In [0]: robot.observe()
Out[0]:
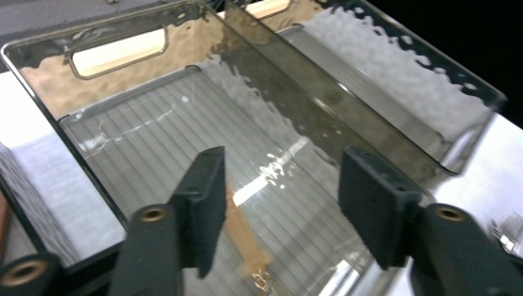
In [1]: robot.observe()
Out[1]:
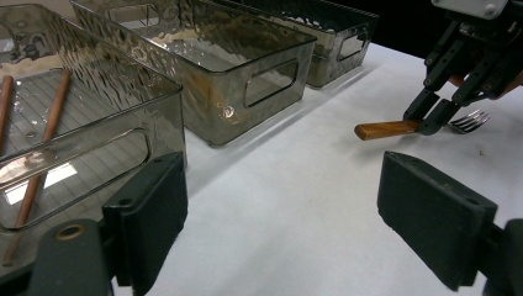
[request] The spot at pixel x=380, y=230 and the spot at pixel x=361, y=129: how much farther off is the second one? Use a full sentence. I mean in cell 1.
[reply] The range offset of the spot at pixel x=361, y=129 beyond the spot at pixel x=380, y=230 is 4.1 cm.
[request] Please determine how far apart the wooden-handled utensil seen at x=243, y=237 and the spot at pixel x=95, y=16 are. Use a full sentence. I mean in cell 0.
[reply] The real-world distance between the wooden-handled utensil seen at x=243, y=237 and the spot at pixel x=95, y=16 is approximately 164.6 cm.
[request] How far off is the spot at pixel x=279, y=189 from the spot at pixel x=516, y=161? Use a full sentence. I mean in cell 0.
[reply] The segment joining the spot at pixel x=516, y=161 and the spot at pixel x=279, y=189 has a length of 31.8 cm.
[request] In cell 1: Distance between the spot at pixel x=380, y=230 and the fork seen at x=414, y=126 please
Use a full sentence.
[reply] The distance from the spot at pixel x=380, y=230 to the fork seen at x=414, y=126 is 13.1 cm.
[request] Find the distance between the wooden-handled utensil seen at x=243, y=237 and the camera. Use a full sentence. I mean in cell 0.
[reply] From the look of it, the wooden-handled utensil seen at x=243, y=237 is 20.8 cm from the camera.
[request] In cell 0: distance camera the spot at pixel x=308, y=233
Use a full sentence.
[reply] The camera sees the spot at pixel x=308, y=233 at a depth of 22.3 cm.
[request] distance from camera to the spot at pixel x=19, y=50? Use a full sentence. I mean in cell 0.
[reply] The spot at pixel x=19, y=50 has a depth from the camera of 17.5 cm.
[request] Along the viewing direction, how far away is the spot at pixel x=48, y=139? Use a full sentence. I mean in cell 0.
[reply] The scene depth at the spot at pixel x=48, y=139 is 22.0 cm.
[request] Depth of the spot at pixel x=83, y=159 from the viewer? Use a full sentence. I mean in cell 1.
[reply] Looking through the camera, the spot at pixel x=83, y=159 is about 22.1 cm away.
